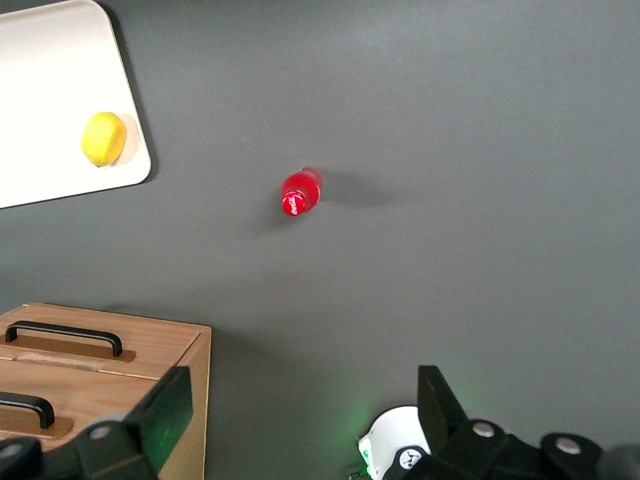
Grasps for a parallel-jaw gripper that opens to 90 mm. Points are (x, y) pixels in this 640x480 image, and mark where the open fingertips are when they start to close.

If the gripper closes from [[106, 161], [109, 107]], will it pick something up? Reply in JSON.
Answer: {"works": false, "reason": "finger_hits_object"}

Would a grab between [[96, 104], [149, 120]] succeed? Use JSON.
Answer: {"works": false, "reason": "slips"}

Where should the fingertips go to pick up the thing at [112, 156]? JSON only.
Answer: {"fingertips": [[80, 130], [134, 147]]}

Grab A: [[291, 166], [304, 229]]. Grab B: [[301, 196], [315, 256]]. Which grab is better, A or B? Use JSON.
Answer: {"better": "A", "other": "finger_hits_object"}

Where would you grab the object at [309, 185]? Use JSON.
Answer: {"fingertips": [[280, 180], [315, 216]]}

